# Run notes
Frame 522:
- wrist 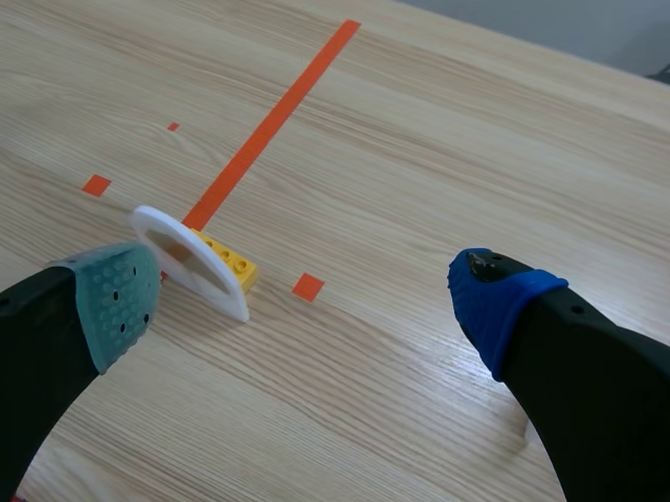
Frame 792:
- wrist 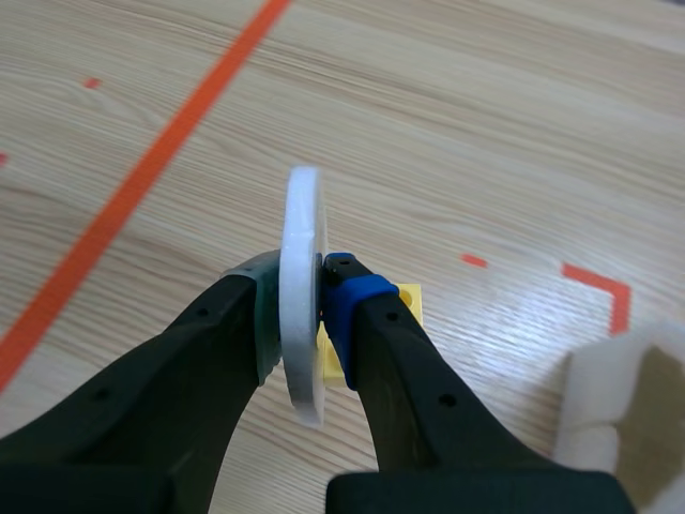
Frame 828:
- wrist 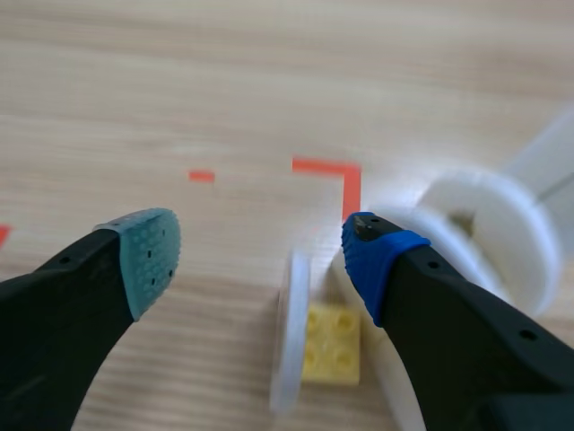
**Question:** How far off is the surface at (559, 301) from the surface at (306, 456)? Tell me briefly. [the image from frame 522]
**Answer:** Around 9.3in.

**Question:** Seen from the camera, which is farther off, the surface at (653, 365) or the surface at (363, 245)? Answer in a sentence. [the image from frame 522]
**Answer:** The surface at (363, 245) sits farther back.

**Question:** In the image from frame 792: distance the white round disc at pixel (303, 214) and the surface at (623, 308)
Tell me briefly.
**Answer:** approx 9.4in

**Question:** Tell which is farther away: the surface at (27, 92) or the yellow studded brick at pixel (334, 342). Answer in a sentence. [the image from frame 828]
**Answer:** My answer is the surface at (27, 92).

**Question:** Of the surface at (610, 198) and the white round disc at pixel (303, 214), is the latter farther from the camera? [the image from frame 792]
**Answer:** No.

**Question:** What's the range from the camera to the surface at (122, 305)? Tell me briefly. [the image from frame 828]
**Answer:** Around 4.2in.

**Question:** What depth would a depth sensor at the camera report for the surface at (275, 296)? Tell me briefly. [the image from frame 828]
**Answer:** 7.3in.

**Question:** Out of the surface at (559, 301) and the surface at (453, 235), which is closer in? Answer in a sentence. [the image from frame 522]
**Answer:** The closer one is the surface at (559, 301).

